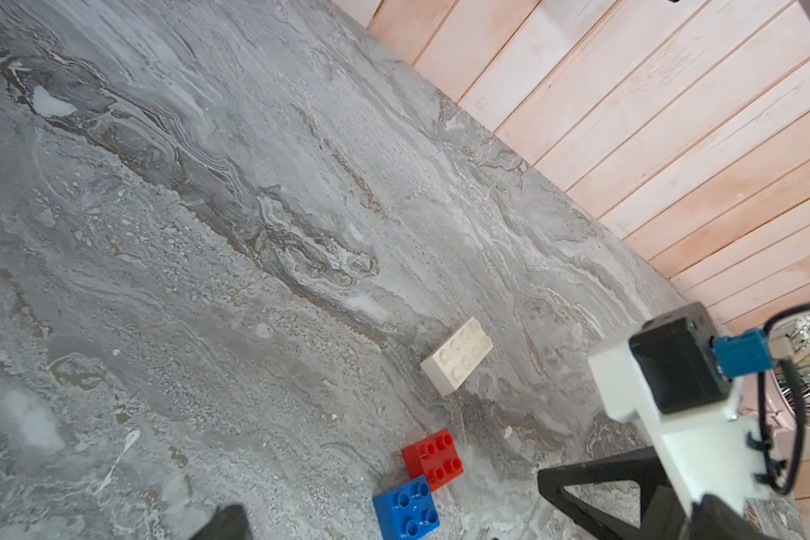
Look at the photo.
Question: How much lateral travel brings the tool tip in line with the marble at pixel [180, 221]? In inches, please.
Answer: 7.4 in to the left

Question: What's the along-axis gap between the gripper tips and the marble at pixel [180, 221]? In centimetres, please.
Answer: 20.6 cm

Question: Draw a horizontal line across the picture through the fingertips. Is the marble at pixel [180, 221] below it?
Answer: no

